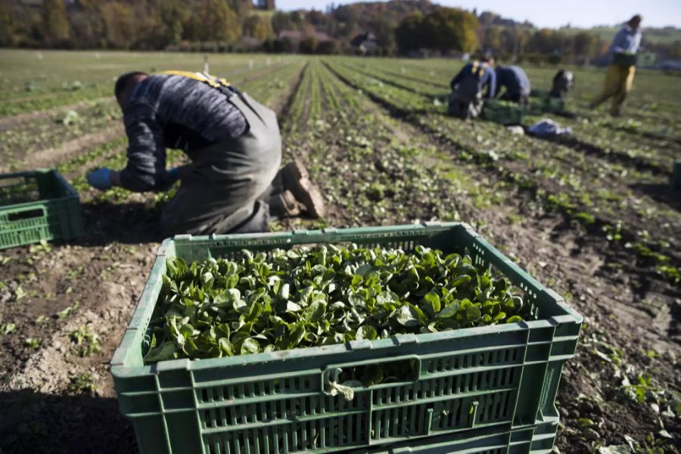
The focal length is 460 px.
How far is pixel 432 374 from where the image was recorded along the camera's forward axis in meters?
1.78

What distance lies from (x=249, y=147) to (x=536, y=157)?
6.92 meters

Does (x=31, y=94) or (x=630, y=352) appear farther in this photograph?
(x=31, y=94)

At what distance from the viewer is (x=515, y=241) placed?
5363mm

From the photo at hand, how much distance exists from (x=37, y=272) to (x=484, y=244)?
3933 millimetres

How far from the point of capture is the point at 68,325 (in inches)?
136

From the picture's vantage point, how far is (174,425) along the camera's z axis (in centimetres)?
162

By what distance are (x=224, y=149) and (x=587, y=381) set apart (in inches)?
137

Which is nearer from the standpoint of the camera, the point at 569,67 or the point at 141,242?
the point at 141,242

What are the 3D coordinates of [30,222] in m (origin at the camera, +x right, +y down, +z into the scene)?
(-3.02, -0.05, 4.50)

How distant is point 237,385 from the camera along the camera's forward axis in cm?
163

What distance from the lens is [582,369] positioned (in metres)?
3.29

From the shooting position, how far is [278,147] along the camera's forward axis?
187 inches

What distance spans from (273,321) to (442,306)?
794 millimetres

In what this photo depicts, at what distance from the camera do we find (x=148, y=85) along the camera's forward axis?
13.1 feet

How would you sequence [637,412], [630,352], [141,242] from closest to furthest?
1. [637,412]
2. [630,352]
3. [141,242]

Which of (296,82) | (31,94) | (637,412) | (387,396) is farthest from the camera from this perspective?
(296,82)

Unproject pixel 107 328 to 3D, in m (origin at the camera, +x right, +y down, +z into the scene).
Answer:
(-1.80, 0.78, 3.56)

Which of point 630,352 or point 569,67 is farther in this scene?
point 569,67

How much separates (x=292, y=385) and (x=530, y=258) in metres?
4.00

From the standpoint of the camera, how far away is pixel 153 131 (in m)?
4.06

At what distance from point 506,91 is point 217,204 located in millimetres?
11745

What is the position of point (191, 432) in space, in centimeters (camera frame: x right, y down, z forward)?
(-53, 73, 163)
